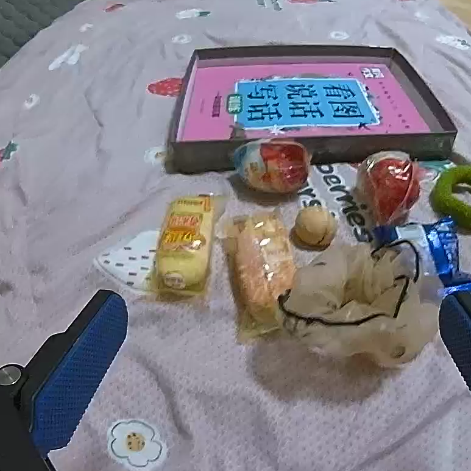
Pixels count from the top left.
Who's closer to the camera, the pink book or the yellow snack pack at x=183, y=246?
The yellow snack pack.
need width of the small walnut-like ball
Roughly 3.3 cm.
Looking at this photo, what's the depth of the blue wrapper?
Roughly 25.3 cm.
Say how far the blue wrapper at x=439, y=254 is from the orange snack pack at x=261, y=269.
Roughly 12.7 cm.
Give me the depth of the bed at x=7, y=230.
Roughly 28.3 cm.
